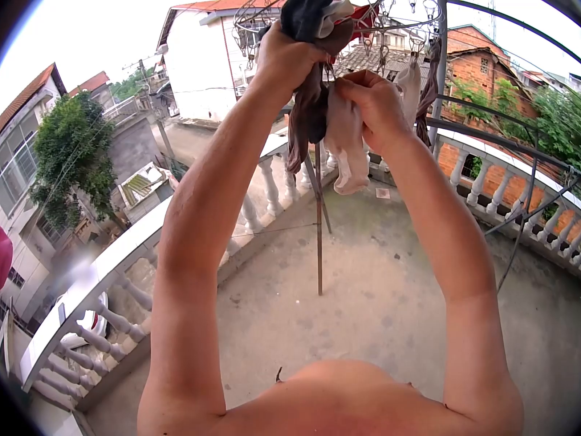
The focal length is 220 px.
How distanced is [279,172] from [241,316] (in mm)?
1160

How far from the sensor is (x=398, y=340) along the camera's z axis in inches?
46.68

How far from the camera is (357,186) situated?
13.00 inches

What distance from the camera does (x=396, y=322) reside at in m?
1.296

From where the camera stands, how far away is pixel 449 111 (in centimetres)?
438.2

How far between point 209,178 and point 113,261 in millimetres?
1152

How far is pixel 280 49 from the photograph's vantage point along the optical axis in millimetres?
187

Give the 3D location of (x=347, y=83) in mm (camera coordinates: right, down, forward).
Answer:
(65, -160, 225)

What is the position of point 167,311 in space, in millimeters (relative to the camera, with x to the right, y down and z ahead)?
(-121, 89, 179)

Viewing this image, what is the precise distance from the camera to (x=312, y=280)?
1597 millimetres

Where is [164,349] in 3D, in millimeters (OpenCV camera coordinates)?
(-120, 121, 156)

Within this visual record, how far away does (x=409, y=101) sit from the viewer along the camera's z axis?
0.935 feet

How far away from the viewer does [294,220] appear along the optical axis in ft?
6.467

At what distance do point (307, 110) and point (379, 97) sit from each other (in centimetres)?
8.8

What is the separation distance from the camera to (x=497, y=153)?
1.194 metres

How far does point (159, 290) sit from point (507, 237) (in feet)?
9.653

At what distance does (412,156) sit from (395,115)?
0.165 ft
